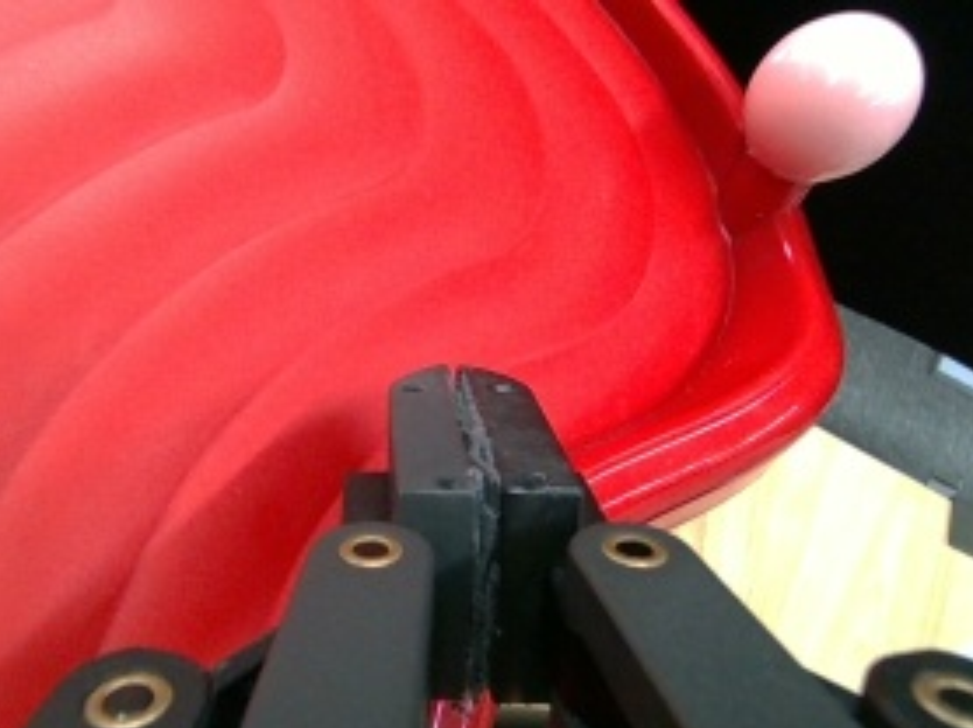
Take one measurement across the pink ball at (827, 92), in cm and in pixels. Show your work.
Actual size ≈ 2.9 cm
Opposite edges: (778, 43), (887, 152)
Size in the image = √((887 − 778)² + (152 − 43)²) = 154 px
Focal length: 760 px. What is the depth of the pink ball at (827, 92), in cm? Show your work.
Depth = focal length × actual size / size in the image = 760 × 2.9 / 154 = 14.3 cm
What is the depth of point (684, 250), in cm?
16.3
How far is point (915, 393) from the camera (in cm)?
146.2
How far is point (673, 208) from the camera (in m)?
0.17
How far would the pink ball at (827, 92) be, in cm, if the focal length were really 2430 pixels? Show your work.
Depth = focal length × actual size / size in the image = 2430 × 2.9 / 154 = 45.8 cm
